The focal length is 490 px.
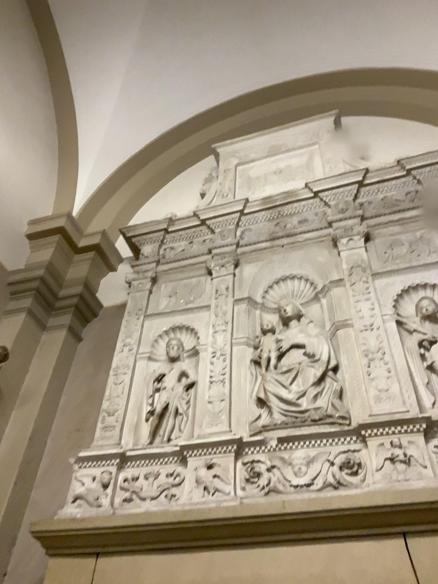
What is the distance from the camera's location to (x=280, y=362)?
2.45 m

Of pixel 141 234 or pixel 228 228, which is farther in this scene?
pixel 141 234

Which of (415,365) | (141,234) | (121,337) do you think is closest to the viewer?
(415,365)

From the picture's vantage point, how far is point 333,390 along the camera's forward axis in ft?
7.45

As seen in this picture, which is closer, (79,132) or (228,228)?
(228,228)

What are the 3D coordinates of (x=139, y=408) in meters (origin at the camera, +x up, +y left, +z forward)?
(-0.61, 0.42, 2.55)

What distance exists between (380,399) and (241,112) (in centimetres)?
318

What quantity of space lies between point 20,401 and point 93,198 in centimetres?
187

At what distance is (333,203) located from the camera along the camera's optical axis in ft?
10.3

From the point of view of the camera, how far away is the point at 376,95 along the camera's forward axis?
158 inches

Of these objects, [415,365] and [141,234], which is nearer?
[415,365]

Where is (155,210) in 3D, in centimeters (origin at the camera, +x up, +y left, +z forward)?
(68, 55, 414)

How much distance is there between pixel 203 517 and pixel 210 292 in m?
1.42

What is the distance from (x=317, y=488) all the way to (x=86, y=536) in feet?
3.12

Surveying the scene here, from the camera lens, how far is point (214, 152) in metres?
4.10

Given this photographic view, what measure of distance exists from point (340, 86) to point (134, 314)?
2.68 m

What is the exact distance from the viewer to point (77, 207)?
13.0ft

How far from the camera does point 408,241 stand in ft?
9.20

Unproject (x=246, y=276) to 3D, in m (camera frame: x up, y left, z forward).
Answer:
(0.09, -0.16, 3.03)

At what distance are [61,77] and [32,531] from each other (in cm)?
356

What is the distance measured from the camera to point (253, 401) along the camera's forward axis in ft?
7.70

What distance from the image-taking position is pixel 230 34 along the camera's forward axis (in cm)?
425

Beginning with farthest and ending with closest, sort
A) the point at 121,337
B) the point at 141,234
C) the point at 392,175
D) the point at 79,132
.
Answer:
the point at 79,132 > the point at 141,234 > the point at 392,175 > the point at 121,337
